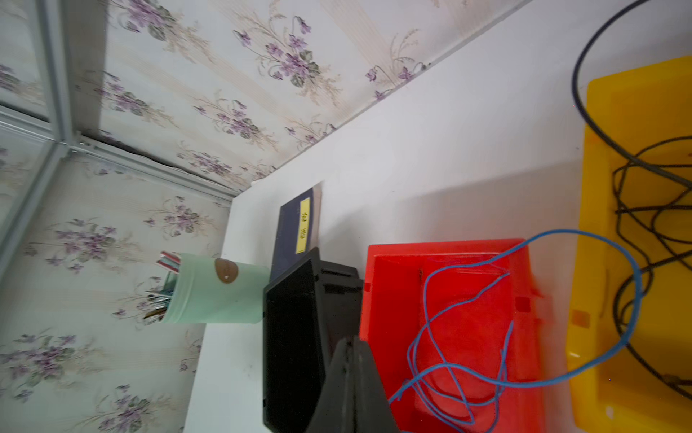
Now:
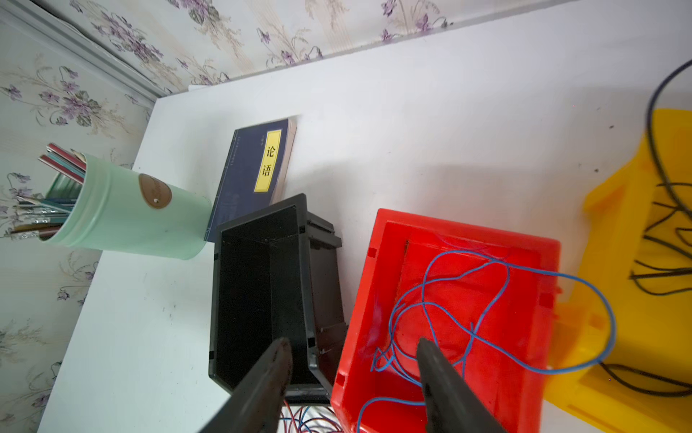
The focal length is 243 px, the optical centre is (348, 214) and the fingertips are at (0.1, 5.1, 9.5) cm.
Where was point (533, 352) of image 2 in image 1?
[520, 365]
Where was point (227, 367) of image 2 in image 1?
[279, 413]
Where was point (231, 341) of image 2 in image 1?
[280, 388]
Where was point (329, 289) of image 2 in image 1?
[353, 328]
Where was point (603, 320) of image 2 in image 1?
[588, 316]
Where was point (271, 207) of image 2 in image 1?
[296, 264]
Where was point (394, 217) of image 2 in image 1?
[383, 250]
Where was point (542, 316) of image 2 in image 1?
[521, 323]
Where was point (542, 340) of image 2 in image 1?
[526, 350]
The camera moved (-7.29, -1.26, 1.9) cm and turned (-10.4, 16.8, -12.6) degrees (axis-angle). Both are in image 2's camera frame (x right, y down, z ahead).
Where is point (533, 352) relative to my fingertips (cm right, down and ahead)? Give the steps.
Match in image 1: (520, 365)
Lens distortion: small
Without the rotation = (520, 365) rotated by (10.4, -16.8, 12.6) degrees = (396, 316)
Shift in x = 396 - 533 = -137 px
Pixels from centre = 396 - 348 = 48 px
Depth = (focal length · move right - pixels from centre · move ahead) / shift = (243 · (-7.29) - 48 · 1.9) / (-137) = (-1771.47 - 91.2) / (-137) = -1862.67 / (-137) = 13.6 cm
Right of the camera ≈ 10.4 cm
Down from the camera ≈ 7.2 cm
Offset = (right, down, depth) - fingertips = (10.4, 7.2, 13.6) - (0.1, 5.1, 9.5) = (10.3, 2.1, 4.1) cm
Between the fingers? no
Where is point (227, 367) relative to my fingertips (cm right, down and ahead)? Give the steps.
Match in image 1: (279, 413)
Lens distortion: small
Without the rotation = (279, 413) rotated by (10.4, -16.8, 12.6) degrees = (166, 345)
Shift in x = 166 - 227 = -61 px
Pixels from centre = 166 - 348 = -182 px
Depth = (focal length · move right - pixels from centre · move ahead) / shift = (243 · (-7.29) - (-182) · 1.9) / (-61) = (-1771.47 - (-345.8)) / (-61) = -1425.67 / (-61) = 23.4 cm
Right of the camera ≈ -11.8 cm
Down from the camera ≈ 13.7 cm
Offset = (right, down, depth) - fingertips = (-11.8, 13.7, 23.4) - (0.1, 5.1, 9.5) = (-11.9, 8.6, 13.9) cm
Between the fingers? no
